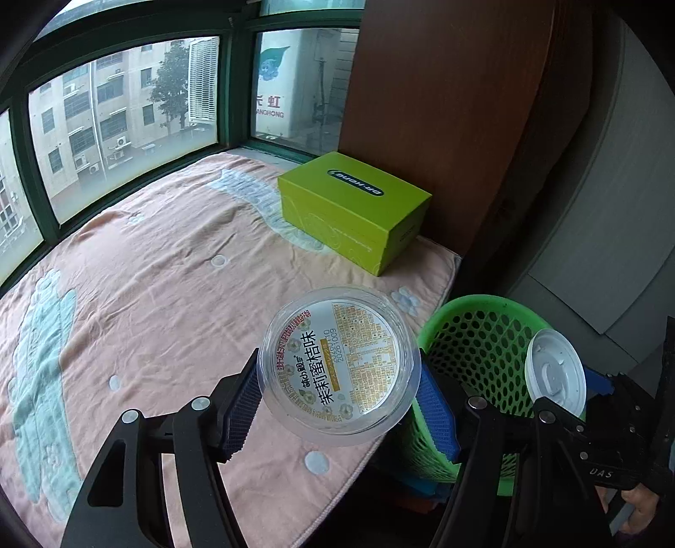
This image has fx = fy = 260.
Input: The spot at pixel x=454, y=185 or the spot at pixel x=534, y=202, farther from camera?
Output: The spot at pixel x=534, y=202
Input: distance from camera to the spot at pixel x=511, y=404?
Output: 0.345 m
Input: The spot at pixel x=454, y=185 to the spot at pixel x=534, y=202, how far?
Output: 0.424 m
Input: Which is closer: the spot at pixel x=363, y=372, the spot at pixel x=154, y=115?
Output: The spot at pixel x=363, y=372
Input: Tell me how far into the scene the spot at pixel x=430, y=244 sits, measured from the camera.
Output: 0.442 m
Input: camera to the spot at pixel x=184, y=428 distance pls
Output: 0.060 m
